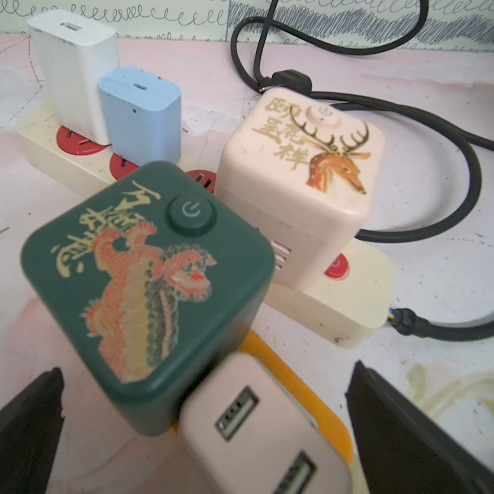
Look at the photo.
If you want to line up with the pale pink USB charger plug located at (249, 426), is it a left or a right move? Hmm, right.
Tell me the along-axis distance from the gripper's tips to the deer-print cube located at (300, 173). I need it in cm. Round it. I'd say 4 centimetres.
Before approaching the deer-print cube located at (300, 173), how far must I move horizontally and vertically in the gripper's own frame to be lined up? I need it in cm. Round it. Aligning the claw with the deer-print cube located at (300, 173) in the gripper's frame takes 3 centimetres to the right and 5 centimetres up.
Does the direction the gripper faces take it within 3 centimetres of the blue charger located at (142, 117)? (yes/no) No
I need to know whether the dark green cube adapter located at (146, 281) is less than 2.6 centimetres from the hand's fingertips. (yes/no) No
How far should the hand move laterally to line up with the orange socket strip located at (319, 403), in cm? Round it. 4 centimetres to the right to line up with the orange socket strip located at (319, 403).
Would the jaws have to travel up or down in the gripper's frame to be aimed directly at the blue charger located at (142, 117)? To aim directly at the blue charger located at (142, 117), the end effector must shift, in its own frame, up.
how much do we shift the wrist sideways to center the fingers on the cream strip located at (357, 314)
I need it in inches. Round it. My estimate is 3 inches to the right.
